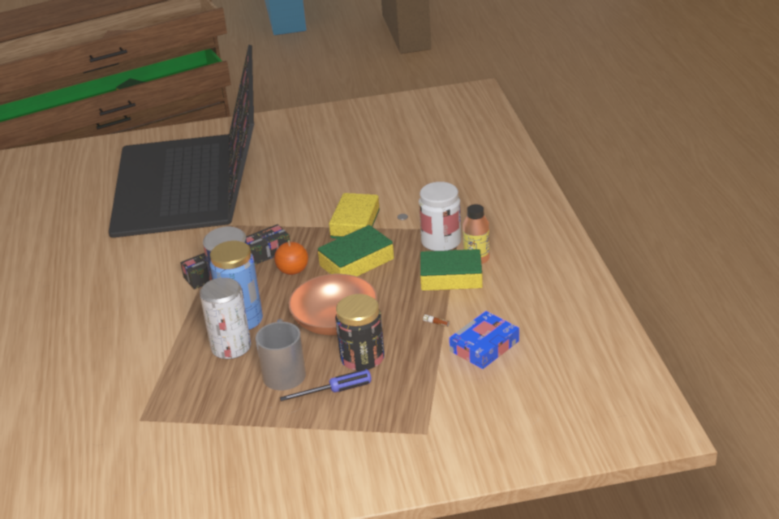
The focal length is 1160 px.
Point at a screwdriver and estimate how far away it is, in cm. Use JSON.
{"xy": [337, 383], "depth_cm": 179.1}
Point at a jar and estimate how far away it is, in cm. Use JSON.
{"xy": [359, 332], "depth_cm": 179.1}
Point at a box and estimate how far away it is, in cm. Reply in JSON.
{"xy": [484, 339], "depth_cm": 184.1}
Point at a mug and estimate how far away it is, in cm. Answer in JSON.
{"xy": [281, 355], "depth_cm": 177.9}
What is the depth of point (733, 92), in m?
3.770
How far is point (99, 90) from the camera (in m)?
3.619
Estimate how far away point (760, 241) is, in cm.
308.8
